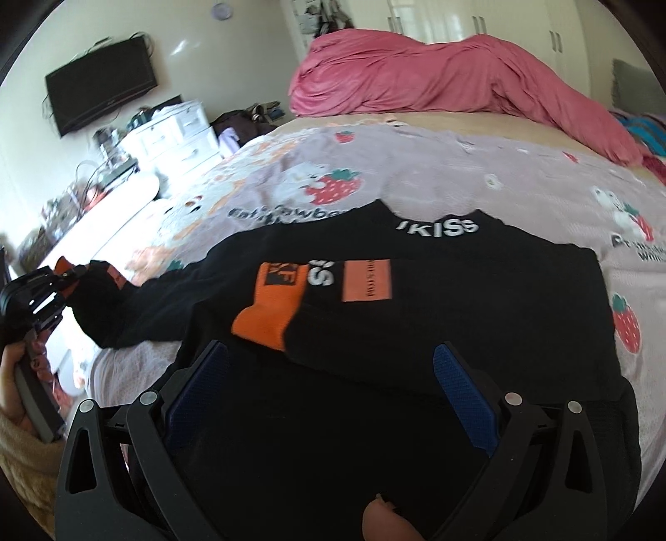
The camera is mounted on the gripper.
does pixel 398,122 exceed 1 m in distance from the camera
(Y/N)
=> N
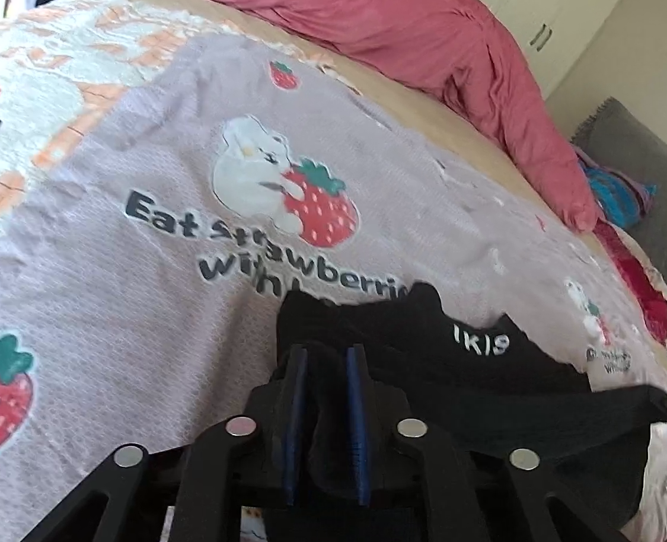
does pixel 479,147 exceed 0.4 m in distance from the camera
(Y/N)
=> Y
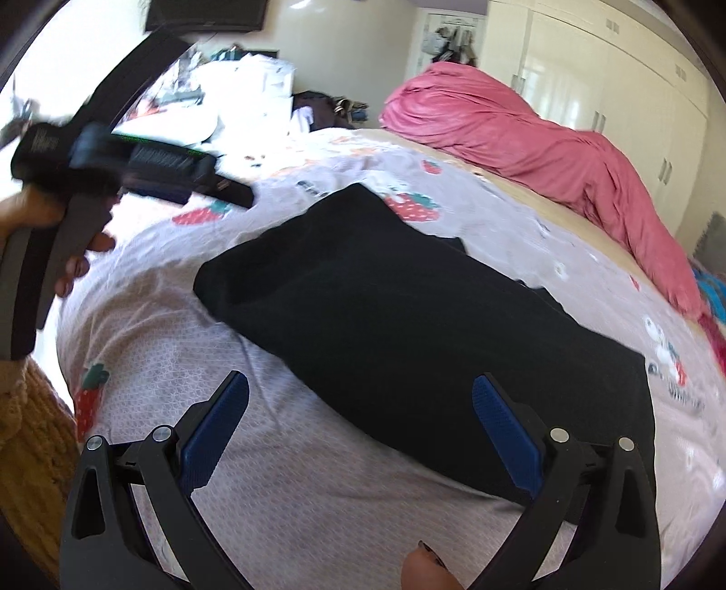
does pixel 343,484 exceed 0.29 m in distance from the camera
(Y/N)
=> N
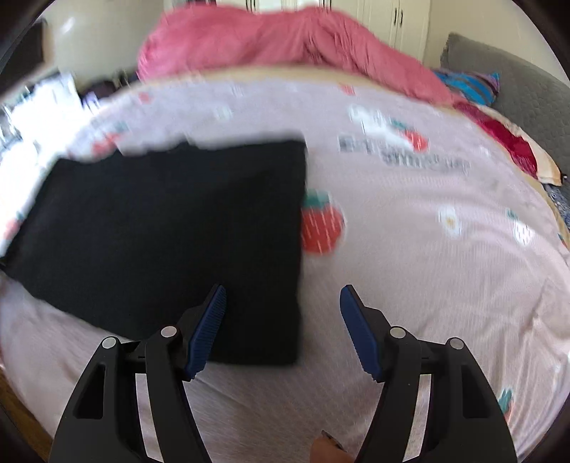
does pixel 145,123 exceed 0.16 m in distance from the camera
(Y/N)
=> Y
